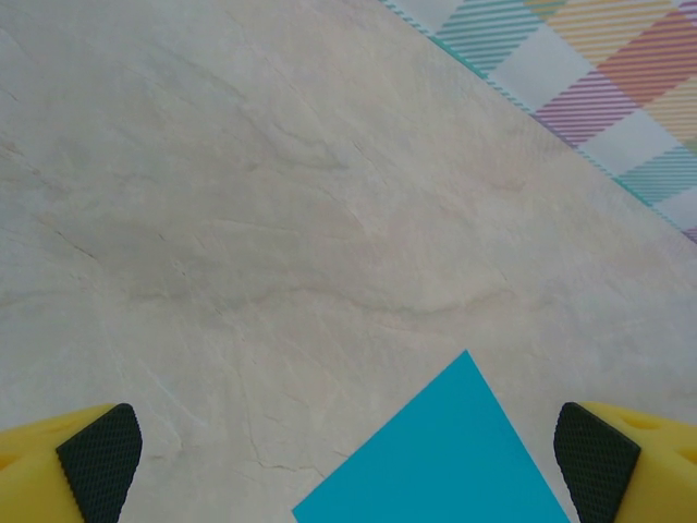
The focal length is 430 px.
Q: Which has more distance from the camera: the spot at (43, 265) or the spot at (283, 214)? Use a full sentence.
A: Comparing how far the spot at (283, 214) and the spot at (43, 265) are from the camera, the farther is the spot at (283, 214).
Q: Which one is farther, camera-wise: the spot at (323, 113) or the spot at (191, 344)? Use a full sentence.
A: Of the spot at (323, 113) and the spot at (191, 344), the one with the larger depth is the spot at (323, 113).
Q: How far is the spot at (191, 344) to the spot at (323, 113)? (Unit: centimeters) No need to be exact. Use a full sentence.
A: The spot at (323, 113) lies at a distance from the spot at (191, 344) of about 23cm.
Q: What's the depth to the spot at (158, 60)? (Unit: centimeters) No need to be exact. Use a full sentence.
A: Measured from the camera, the spot at (158, 60) is 31cm away.
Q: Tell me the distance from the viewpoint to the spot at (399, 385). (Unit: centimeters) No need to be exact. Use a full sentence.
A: The spot at (399, 385) sits 32cm from the camera.
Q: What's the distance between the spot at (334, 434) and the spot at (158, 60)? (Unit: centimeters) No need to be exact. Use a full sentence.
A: The spot at (158, 60) lies at a distance from the spot at (334, 434) of about 30cm.
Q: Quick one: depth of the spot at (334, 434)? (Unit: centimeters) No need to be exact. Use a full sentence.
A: The camera depth at the spot at (334, 434) is 28cm.
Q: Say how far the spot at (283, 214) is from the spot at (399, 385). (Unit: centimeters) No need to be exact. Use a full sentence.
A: The spot at (283, 214) and the spot at (399, 385) sit about 15cm from each other.
